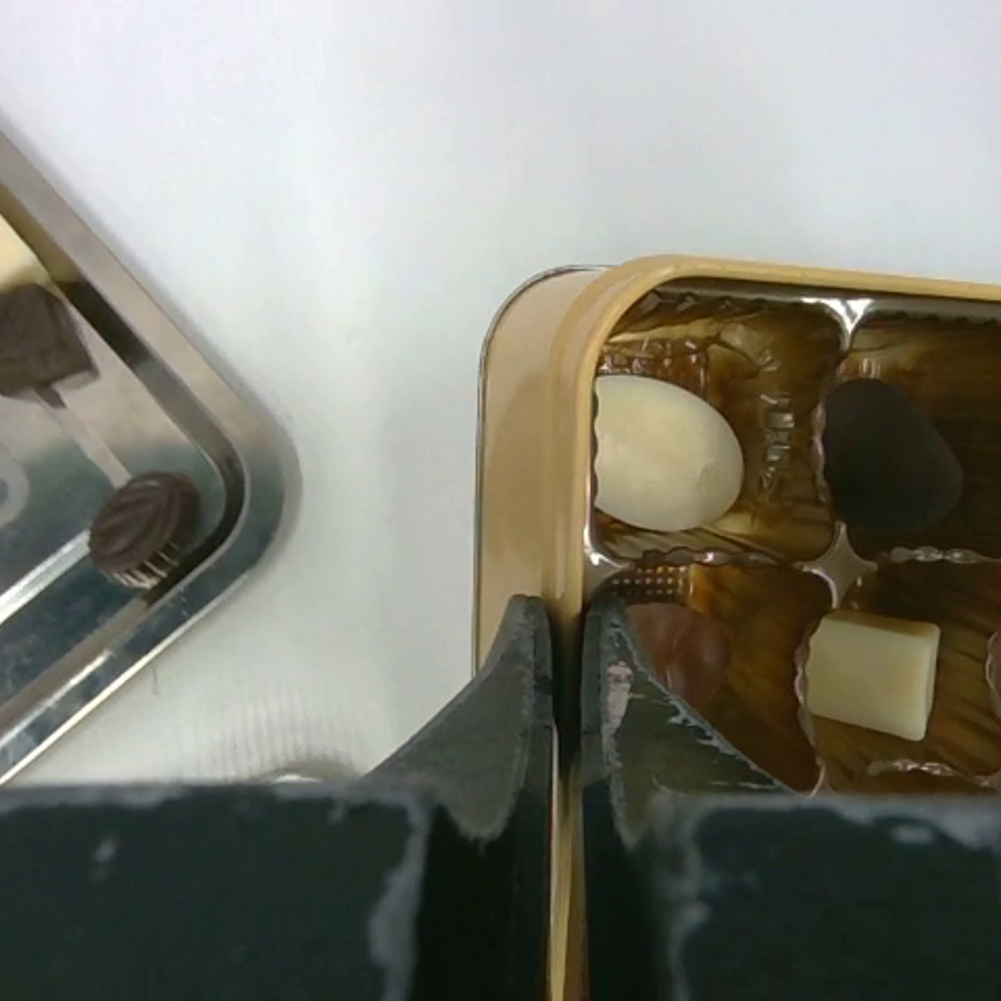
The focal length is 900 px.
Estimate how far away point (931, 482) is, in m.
0.187
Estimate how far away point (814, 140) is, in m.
0.325
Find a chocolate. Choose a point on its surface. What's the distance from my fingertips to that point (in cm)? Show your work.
Where the fingertips would meet: at (573, 616), depth ≈ 14.9 cm
Chocolate: at (28, 345), depth ≈ 26.3 cm
Ahead = object depth - fingertip depth = 26.3 - 14.9 = 11.4 cm
Right of the fingertips ≈ -16.2 cm
Down from the fingertips ≈ -6.5 cm
Distance = sqrt(ahead^2 + right^2 + down^2) = sqrt(11.4^2 + (-16.2)^2 + (-6.5)^2) = 20.8 cm
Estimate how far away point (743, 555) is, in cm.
19.1
